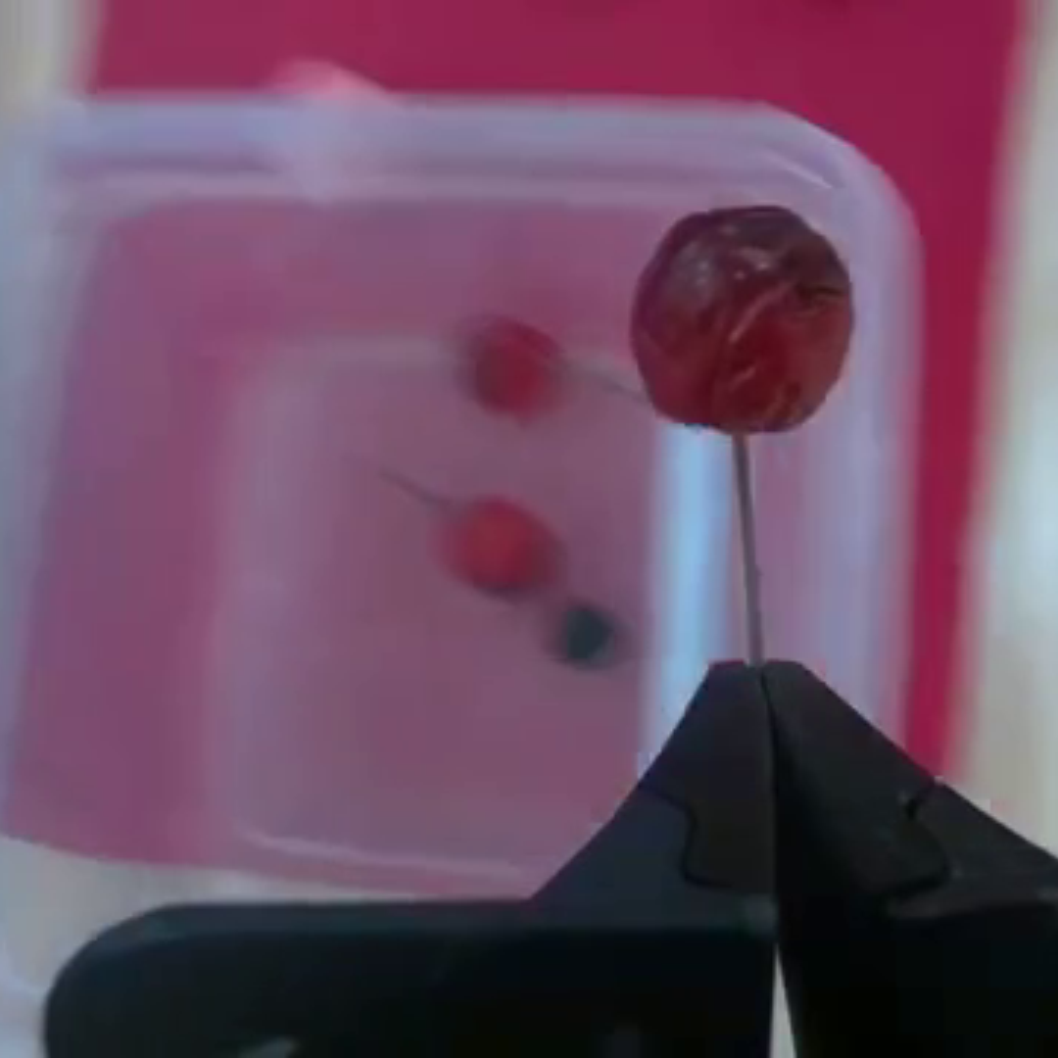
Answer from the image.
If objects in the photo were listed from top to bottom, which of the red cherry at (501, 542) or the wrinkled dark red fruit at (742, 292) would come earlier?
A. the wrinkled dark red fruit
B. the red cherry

A

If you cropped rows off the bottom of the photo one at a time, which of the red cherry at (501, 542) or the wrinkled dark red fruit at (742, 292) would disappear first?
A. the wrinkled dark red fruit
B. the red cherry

B

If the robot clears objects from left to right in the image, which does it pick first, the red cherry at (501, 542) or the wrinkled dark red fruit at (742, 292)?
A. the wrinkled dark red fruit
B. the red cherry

B

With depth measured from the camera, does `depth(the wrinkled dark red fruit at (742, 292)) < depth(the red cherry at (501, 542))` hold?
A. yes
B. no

A

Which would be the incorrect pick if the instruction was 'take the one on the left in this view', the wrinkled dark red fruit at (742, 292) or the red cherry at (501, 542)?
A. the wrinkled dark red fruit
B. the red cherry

A

